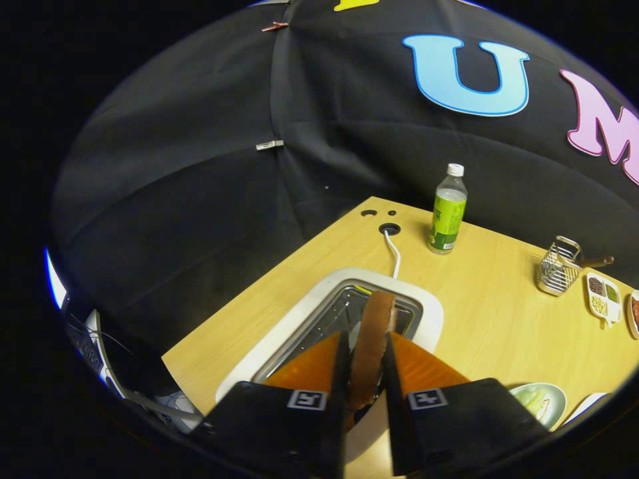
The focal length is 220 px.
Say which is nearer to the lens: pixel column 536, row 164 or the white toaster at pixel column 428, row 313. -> white toaster at pixel column 428, row 313
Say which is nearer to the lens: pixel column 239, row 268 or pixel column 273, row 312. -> pixel column 273, row 312
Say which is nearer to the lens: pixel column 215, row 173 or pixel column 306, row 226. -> pixel column 215, row 173
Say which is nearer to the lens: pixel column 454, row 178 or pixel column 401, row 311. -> pixel column 401, row 311
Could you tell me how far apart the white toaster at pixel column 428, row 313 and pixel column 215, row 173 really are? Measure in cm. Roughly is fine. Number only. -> 72
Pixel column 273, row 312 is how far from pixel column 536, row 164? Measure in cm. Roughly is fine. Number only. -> 71
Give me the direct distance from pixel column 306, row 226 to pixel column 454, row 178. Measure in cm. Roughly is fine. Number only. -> 64
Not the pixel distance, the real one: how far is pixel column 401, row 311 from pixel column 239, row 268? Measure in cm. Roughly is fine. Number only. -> 73
